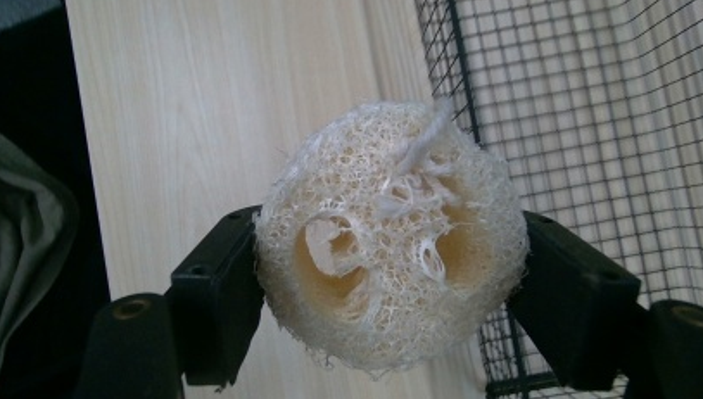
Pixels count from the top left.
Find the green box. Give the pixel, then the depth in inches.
I don't see a green box.
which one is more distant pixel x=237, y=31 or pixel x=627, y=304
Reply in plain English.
Pixel x=237, y=31, by depth.
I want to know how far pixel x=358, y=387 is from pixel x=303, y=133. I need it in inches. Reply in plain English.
Estimated: 7.0 inches.
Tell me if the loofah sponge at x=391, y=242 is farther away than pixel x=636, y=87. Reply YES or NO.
NO
